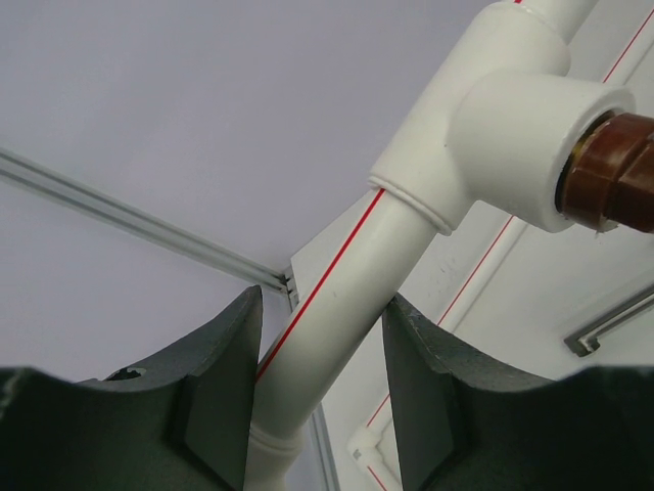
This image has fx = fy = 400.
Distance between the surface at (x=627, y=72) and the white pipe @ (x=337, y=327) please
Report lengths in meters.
0.538
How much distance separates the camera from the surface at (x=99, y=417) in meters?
0.046
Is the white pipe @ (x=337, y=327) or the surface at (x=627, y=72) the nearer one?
white pipe @ (x=337, y=327)
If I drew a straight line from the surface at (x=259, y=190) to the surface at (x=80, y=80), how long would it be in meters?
0.272
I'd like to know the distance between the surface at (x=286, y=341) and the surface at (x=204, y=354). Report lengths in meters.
0.044
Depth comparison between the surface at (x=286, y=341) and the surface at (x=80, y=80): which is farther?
surface at (x=80, y=80)
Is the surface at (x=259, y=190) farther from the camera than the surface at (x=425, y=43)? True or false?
true
